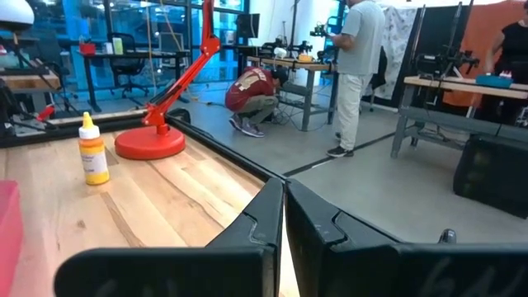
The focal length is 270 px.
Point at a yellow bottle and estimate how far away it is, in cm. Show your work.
Location: (91, 141)
Edges: (85, 112), (98, 184)
Size in pixels = √((98 - 85)² + (184 - 112)²) = 73 px
Real size ≈ 12.0 cm
Distance = focal length × real size / size in pixels = 270 × 12.0 / 73 = 44.4 cm
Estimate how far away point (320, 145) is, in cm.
266.4
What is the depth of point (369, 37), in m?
1.875
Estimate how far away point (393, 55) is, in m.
3.611
